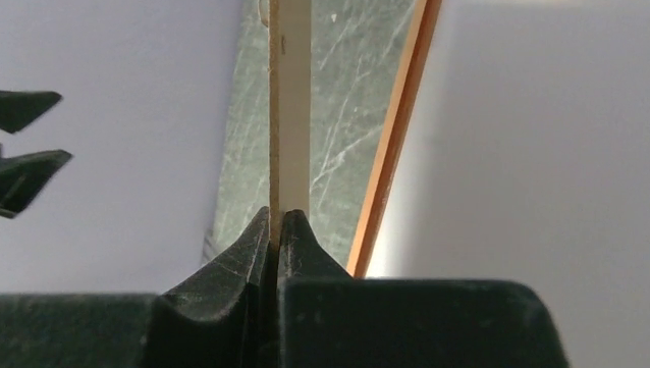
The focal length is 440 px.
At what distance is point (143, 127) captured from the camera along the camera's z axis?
0.805m

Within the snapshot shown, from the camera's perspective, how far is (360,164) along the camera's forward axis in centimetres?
51.5

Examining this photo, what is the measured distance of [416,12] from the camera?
42.1 cm

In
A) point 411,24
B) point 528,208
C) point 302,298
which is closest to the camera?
point 302,298

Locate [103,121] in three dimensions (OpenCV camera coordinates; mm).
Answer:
(-399, -111, 765)

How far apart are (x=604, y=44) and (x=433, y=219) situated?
196 millimetres

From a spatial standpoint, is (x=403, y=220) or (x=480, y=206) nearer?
(x=480, y=206)

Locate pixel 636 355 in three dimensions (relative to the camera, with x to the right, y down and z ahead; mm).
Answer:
(191, 105, 287)

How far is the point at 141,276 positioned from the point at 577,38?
84.8 cm

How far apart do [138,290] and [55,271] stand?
161 millimetres

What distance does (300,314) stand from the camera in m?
0.033

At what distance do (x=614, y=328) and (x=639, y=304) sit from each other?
0.076 ft

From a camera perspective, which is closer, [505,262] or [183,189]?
[505,262]

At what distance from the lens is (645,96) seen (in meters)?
0.281

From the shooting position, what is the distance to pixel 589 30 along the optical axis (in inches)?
12.12

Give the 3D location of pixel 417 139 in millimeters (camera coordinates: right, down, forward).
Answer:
(90, -45, 440)

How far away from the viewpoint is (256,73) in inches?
29.78

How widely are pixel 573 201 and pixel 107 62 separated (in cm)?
73.2

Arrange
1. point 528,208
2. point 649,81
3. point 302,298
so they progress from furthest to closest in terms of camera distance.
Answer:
point 528,208
point 649,81
point 302,298

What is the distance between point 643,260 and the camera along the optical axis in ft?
0.930

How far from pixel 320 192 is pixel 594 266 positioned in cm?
33.5

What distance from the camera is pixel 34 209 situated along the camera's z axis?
744 millimetres

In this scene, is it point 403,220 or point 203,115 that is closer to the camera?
point 403,220
